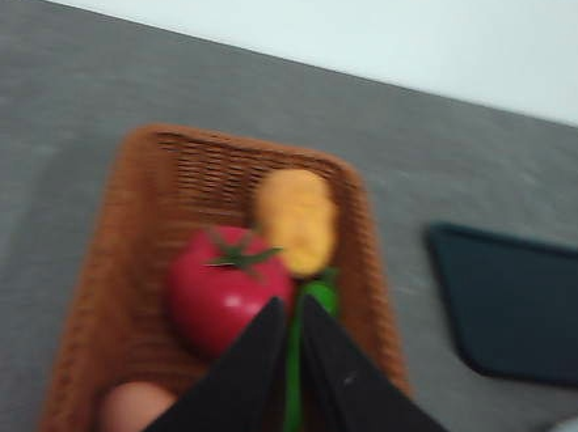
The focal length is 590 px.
Q1. In the approach direction, what's the distance between the fingertips and the basket seen at (147, 248)?
A1. 0.287 m.

Q2. distance left right from fingers to the basket seen at (147, 248)?
A2. 0.109 m left.

Q3. For the next grasp on the tomato seen at (224, 288), shift left or shift right?
A3. Left.

Q4. Say the depth of the tomato seen at (224, 288).
A4. 0.351 m.

